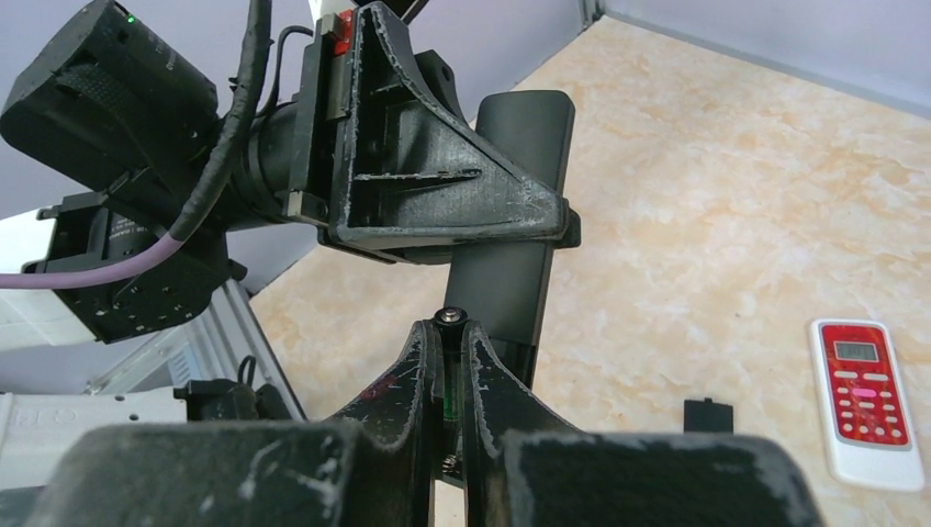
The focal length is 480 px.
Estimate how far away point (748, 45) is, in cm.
61.9
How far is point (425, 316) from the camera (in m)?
0.56
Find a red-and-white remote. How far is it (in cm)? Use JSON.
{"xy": [874, 460], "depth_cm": 34.3}
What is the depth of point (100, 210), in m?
0.25
